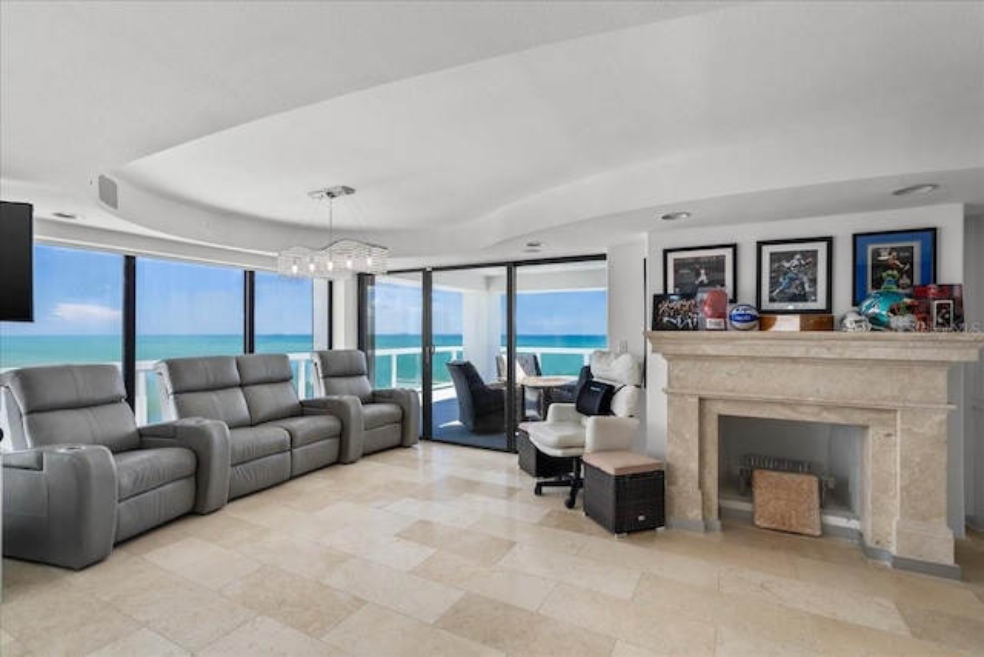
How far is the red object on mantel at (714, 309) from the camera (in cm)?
330.3
